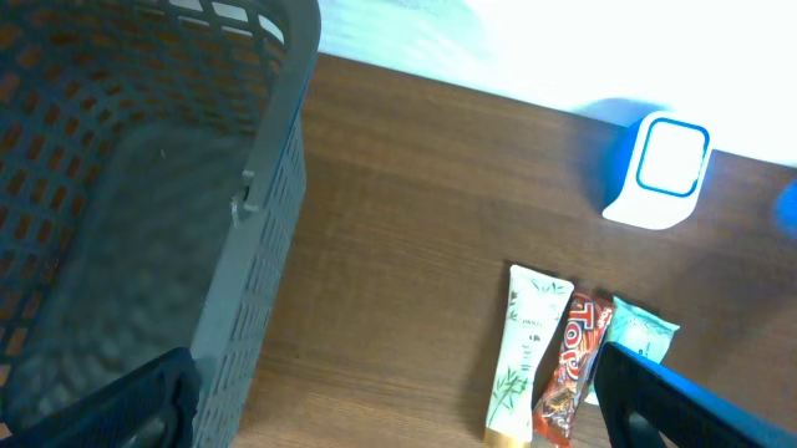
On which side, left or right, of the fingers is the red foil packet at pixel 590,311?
right
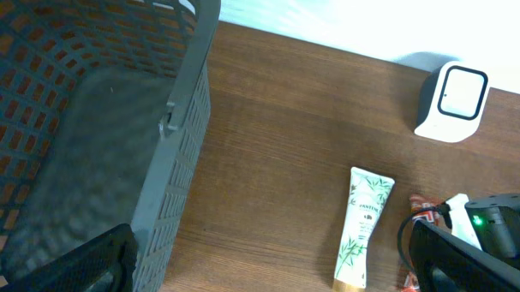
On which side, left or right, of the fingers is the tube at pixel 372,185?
right
